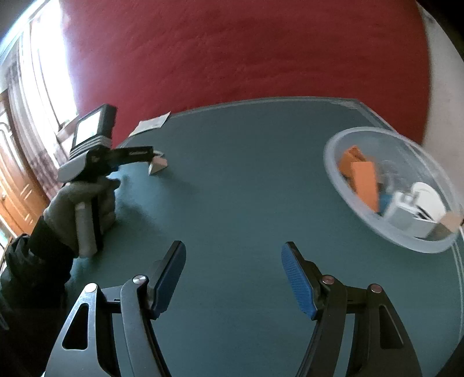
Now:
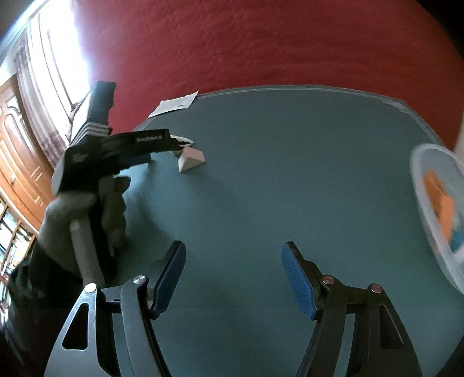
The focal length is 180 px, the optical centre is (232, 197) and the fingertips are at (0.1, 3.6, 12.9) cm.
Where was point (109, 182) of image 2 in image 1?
[106, 180]
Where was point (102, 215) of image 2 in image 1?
[102, 202]
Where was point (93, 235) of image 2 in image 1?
[93, 216]
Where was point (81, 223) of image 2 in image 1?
[86, 204]
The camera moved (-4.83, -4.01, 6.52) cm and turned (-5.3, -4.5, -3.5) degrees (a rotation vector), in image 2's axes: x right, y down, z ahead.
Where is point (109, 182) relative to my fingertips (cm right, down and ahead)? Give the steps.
In image 1: (106, 180)
Lens distortion: too large to triangulate
Depth by eye: about 14.3 cm
Right of the camera: about -11.8 cm
Down from the camera: about -1.4 cm
From the fingertips = (right, down, depth) - fingertips = (-11.8, -1.4, 14.3) - (0.1, 3.6, 12.9) = (-11.9, -5.0, 1.4) cm
Between the fingers? no
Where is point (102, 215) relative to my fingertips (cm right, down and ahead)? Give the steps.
In image 1: (102, 202)
Lens distortion: too large to triangulate
Depth by eye: about 14.1 cm
Right of the camera: about -12.8 cm
Down from the camera: about 1.8 cm
From the fingertips = (right, down, depth) - fingertips = (-12.8, 1.8, 14.1) - (0.1, 3.6, 12.9) = (-12.9, -1.8, 1.2) cm
Between the fingers? no
